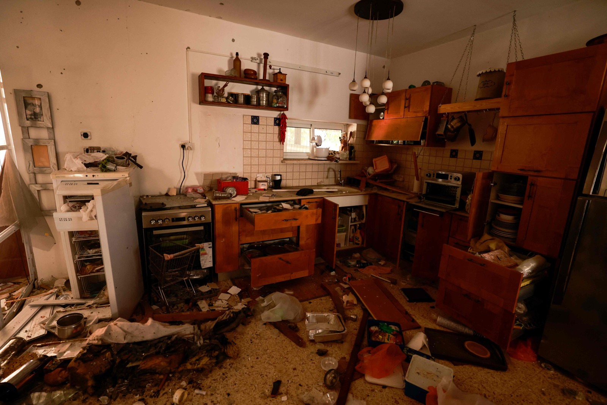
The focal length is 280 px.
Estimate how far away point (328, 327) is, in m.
2.19
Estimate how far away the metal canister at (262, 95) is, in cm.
307.6
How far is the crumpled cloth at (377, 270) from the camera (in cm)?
321.5
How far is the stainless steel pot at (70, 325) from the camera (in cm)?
198.3
